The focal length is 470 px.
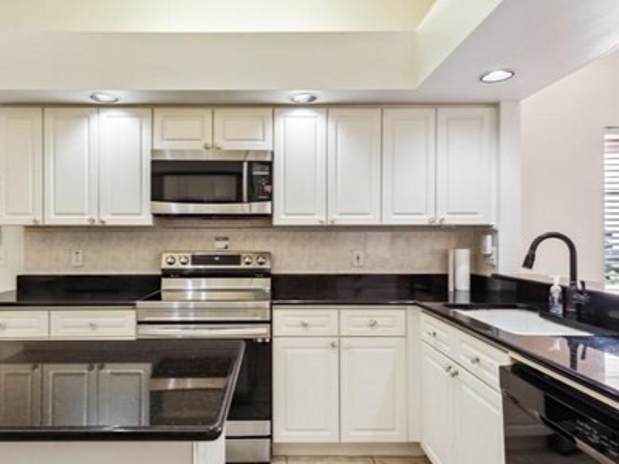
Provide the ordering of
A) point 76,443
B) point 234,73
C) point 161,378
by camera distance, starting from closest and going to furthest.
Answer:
point 76,443 < point 161,378 < point 234,73

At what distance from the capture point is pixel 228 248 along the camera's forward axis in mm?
3355

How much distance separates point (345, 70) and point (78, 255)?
224 cm

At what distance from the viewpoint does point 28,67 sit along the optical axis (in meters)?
2.68

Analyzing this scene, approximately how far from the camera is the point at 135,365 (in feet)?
4.60

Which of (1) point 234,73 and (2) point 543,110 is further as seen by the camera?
(2) point 543,110

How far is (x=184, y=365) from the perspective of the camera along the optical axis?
1417mm

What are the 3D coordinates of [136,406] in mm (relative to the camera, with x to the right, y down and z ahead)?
(-407, 408, 1074)

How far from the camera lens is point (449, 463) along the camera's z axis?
243 centimetres

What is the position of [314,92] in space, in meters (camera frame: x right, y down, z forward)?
(0.02, -0.85, 2.85)

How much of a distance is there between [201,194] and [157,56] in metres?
0.87

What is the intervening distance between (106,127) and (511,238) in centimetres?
274

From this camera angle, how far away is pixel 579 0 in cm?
175

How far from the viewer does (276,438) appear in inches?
113

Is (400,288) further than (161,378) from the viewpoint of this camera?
Yes

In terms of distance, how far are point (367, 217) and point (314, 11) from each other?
1450 mm

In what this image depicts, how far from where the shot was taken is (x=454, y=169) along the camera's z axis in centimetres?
319

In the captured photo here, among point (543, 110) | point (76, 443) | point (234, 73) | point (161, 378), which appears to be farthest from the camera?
point (543, 110)

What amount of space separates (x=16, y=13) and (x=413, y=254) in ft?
10.7

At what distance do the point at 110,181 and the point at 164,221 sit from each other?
0.46 m

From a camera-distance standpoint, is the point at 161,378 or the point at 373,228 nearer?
the point at 161,378

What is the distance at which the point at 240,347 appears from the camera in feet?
5.50

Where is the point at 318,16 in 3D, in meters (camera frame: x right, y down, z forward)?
(0.05, -1.48, 3.22)
